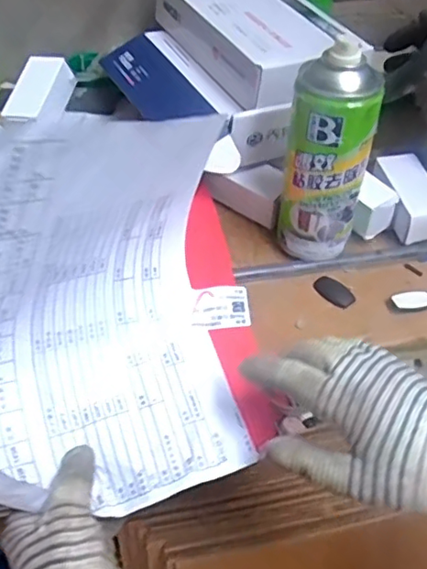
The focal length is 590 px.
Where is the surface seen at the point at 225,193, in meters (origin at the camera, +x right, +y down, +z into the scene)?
(0.012, -0.085, 0.551)

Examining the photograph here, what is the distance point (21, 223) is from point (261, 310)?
20.8 centimetres

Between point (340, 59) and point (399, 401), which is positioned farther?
point (340, 59)

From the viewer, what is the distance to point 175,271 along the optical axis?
472 millimetres

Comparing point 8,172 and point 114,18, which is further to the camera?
point 114,18

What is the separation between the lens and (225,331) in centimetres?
45.4

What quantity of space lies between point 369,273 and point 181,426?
224 millimetres

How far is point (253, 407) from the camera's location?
1.374 feet

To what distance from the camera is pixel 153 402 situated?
1.376 ft

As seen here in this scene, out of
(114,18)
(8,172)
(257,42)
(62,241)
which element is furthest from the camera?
(114,18)

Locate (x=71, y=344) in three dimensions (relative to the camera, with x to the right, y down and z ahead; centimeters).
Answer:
(-10.0, 4.3, 42.4)

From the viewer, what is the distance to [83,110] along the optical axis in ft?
2.014

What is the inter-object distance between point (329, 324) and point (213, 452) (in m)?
0.147

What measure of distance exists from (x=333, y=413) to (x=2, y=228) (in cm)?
21.2

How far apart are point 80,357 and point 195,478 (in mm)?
117

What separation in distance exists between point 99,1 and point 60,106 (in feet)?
0.447

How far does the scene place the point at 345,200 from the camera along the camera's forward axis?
468mm

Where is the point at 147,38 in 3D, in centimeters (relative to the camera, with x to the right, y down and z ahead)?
(-6.7, -24.8, 58.7)

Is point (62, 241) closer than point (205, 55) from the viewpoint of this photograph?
Yes

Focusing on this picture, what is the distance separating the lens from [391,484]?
32.6 centimetres

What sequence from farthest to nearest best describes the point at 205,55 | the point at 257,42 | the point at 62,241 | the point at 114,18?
1. the point at 114,18
2. the point at 205,55
3. the point at 257,42
4. the point at 62,241

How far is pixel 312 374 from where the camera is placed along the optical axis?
0.354 meters

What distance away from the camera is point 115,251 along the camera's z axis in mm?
426
